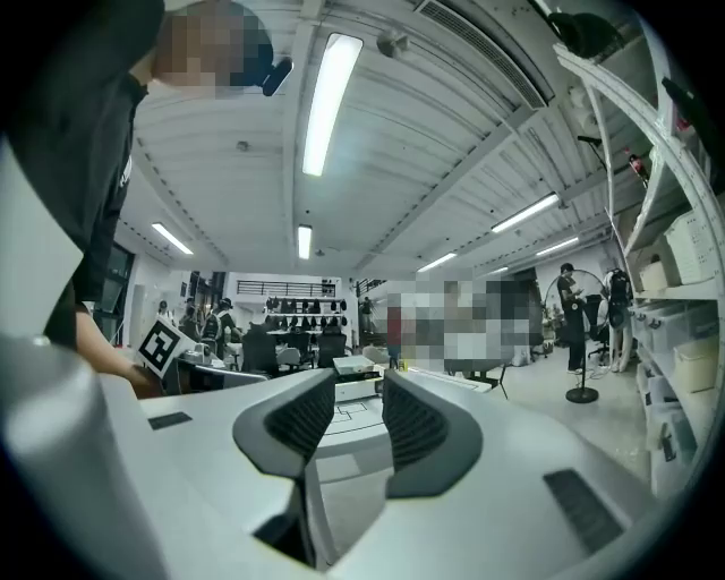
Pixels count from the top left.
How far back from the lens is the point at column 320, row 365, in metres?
2.74
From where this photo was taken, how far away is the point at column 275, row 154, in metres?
1.49
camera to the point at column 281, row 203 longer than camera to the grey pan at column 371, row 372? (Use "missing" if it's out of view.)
missing
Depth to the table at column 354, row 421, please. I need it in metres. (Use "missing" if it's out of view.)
0.47
